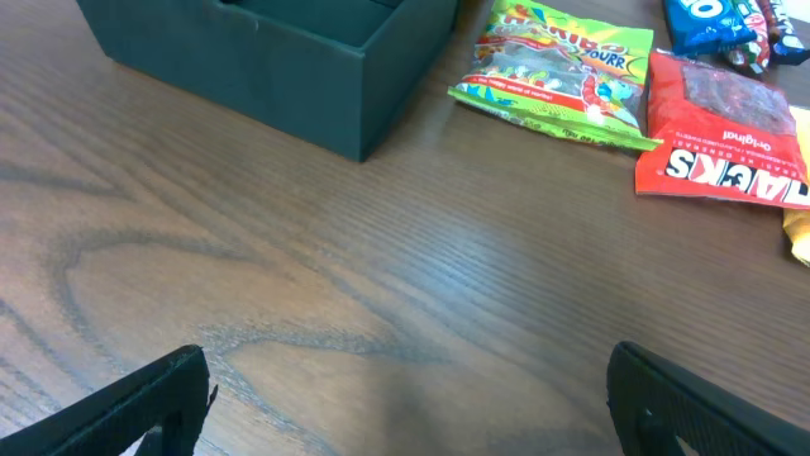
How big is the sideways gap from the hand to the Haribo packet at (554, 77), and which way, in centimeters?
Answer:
10.8 cm to the right, approximately.
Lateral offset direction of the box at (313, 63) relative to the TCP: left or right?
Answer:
I'd say left.
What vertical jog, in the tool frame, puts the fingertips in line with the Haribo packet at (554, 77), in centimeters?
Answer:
Go 4.6 cm up.
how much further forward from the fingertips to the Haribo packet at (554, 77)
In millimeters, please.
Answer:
About 238 mm.
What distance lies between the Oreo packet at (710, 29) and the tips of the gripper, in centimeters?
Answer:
It measures 42.1 cm.
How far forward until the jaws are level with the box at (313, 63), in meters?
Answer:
Around 0.153 m forward.
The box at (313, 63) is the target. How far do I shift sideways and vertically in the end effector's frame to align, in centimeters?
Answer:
You'd move 4.6 cm to the left and 6.0 cm up.
